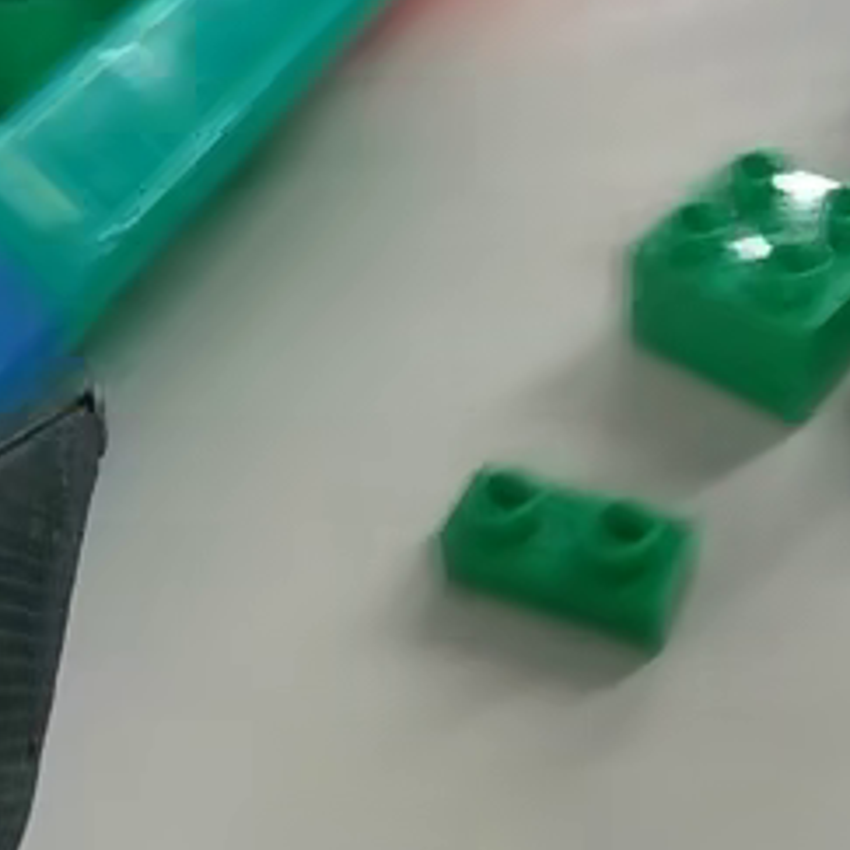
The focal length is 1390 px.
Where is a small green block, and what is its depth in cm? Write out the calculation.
Location: (589, 557)
Edges: (457, 510), (680, 591)
Span in pixels = √((680 - 457)² + (591 - 510)²) = 237 px
Physical span ≈ 3.0 cm
Distance from the camera = focal length × physical span / span in pixels = 1390 × 3.0 / 237 = 17.6 cm
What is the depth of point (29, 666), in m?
0.085
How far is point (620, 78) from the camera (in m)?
0.265
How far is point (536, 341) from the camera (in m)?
0.218
